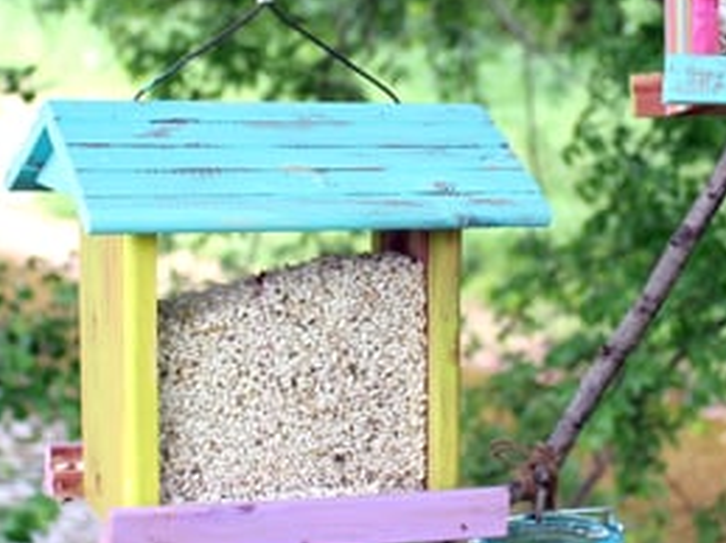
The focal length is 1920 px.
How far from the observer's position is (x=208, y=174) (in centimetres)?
204

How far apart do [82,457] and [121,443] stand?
1.25 ft

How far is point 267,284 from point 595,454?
3463 millimetres

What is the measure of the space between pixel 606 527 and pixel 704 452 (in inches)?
245

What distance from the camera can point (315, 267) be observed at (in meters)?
2.18

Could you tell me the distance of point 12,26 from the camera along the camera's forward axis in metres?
11.0

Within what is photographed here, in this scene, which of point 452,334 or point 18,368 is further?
point 18,368

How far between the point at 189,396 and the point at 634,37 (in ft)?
10.7

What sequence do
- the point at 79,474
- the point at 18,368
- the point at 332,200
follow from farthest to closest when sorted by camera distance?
the point at 18,368 > the point at 79,474 > the point at 332,200

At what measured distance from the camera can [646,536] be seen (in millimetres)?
6015

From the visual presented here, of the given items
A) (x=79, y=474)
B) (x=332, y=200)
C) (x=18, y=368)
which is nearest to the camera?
(x=332, y=200)

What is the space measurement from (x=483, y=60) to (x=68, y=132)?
5.69 meters

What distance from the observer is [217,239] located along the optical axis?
6.54 meters

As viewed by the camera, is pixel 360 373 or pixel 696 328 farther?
pixel 696 328

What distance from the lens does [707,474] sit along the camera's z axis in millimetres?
8237

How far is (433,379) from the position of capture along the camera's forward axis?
2.20m

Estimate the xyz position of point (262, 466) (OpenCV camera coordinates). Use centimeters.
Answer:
(-11, 22, 215)

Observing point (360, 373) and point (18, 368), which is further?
point (18, 368)

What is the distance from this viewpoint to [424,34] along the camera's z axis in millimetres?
6447

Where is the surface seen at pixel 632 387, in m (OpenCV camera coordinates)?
(0.70, 0.31, 5.02)

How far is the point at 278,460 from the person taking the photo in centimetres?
215

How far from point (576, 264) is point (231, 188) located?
3.42 m

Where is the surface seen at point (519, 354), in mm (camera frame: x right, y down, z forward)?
(458, 241, 5604)
